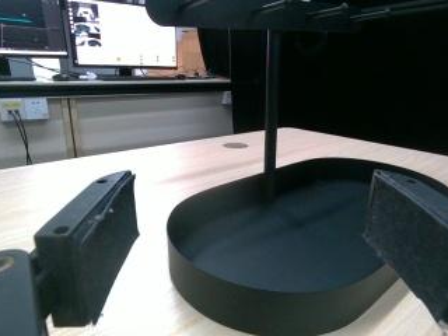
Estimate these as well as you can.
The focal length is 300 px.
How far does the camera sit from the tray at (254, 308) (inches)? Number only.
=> 6.4
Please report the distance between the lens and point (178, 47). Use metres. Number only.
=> 1.794
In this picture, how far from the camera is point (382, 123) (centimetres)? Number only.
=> 98.6
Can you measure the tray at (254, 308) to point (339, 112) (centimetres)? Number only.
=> 105.4
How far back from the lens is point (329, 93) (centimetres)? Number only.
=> 111.8
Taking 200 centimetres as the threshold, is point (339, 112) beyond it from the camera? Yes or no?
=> no
